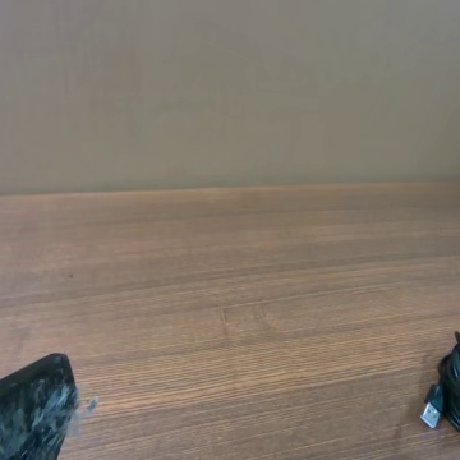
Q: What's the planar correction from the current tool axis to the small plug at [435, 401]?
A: 11.9cm right; 17.9cm down
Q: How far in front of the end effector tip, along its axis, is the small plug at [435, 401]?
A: approx. 15.2cm
